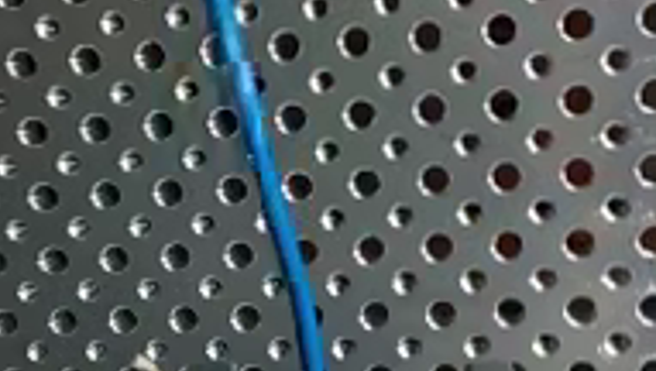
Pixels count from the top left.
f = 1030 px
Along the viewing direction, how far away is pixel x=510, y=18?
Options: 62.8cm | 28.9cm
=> 28.9cm
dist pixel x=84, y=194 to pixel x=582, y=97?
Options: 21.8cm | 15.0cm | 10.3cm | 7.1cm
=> 15.0cm
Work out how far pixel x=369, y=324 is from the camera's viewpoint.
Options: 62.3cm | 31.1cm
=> 31.1cm
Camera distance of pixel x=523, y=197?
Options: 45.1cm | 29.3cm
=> 29.3cm
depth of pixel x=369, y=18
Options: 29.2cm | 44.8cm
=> 29.2cm
